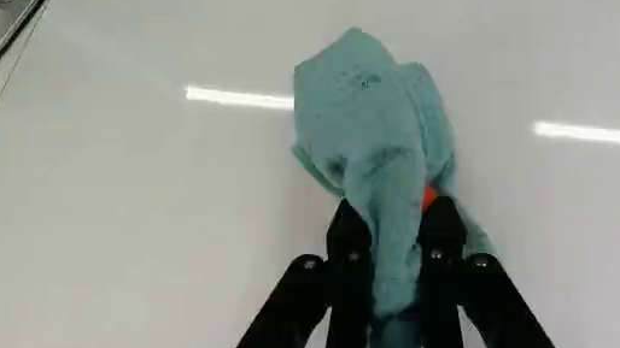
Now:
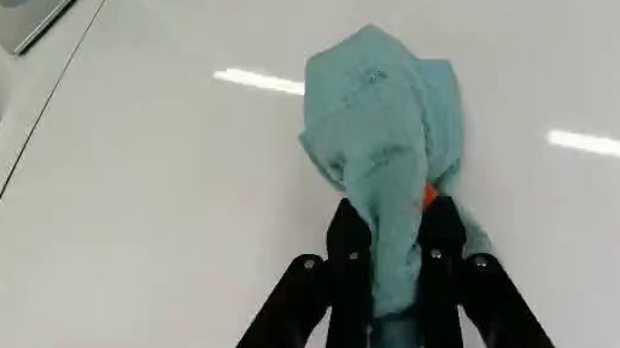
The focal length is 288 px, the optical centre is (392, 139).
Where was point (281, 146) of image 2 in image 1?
[195, 194]
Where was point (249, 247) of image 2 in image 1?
[163, 304]
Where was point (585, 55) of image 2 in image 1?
[501, 73]
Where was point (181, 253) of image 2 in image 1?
[96, 315]
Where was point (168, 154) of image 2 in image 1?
[81, 213]
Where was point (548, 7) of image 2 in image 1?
[463, 26]
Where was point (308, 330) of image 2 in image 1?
on the gripper
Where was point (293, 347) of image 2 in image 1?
on the gripper
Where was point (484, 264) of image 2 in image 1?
on the gripper
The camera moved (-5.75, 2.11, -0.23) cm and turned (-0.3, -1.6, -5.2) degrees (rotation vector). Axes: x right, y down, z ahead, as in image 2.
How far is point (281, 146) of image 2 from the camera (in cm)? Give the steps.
Match in image 1: (195, 194)
Lens distortion: small
Without the rotation = (195, 194) rotated by (0.3, 1.6, 5.2) degrees = (203, 174)
Disparity in x = 203 − 281 = -78 px
Pixels from centre = 203 − 392 = -189 px
Depth = (focal length × move right − pixels from centre × move ahead) / disparity = (288 × (-5.75) − (-189) × (-0.23)) / (-78) = (-1656 − 43.47) / (-78) = -1699.47 / (-78) = 21.8 cm
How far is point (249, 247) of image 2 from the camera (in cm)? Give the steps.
Match in image 1: (163, 304)
Lens distortion: small
Without the rotation = (163, 304) rotated by (0.3, 1.6, 5.2) degrees = (163, 278)
Disparity in x = 163 − 249 = -86 px
Pixels from centre = 163 − 392 = -229 px
Depth = (focal length × move right − pixels from centre × move ahead) / disparity = (288 × (-5.75) − (-229) × (-0.23)) / (-86) = (-1656 − 52.67) / (-86) = -1708.67 / (-86) = 19.9 cm
